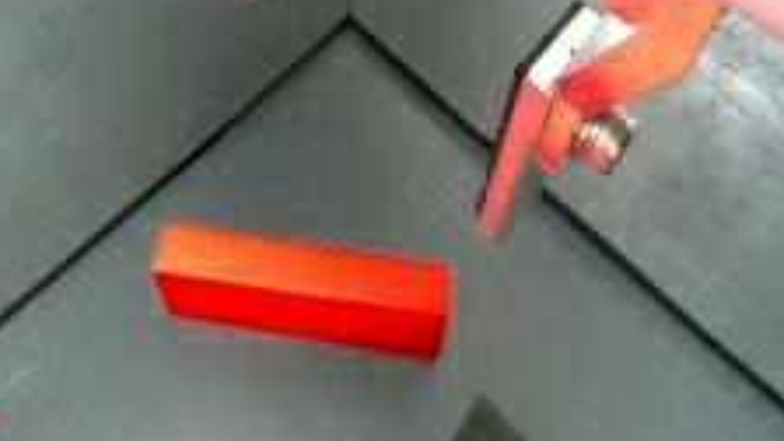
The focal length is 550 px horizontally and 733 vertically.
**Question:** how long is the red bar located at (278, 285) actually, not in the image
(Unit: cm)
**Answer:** 14.6 centimeters.

